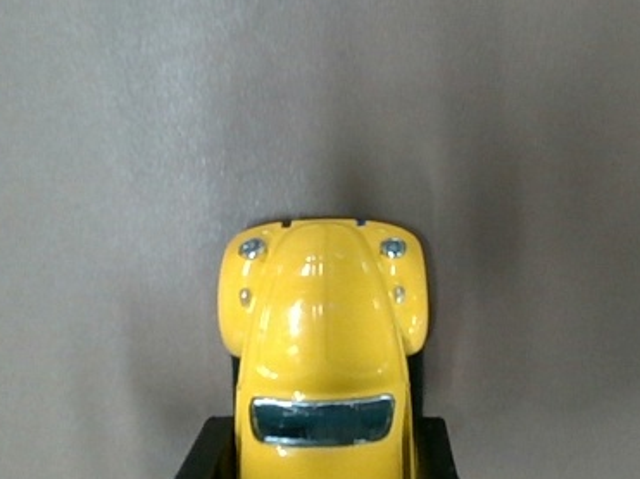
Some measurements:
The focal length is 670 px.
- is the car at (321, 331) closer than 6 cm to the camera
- No.
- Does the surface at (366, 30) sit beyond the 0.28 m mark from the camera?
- No.
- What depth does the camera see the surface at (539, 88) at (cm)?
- Roughly 14.9 cm.
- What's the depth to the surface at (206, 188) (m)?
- Roughly 0.157 m.
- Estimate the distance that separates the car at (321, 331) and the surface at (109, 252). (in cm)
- Roughly 5.6 cm.
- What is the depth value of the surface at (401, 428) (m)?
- Roughly 0.143 m.
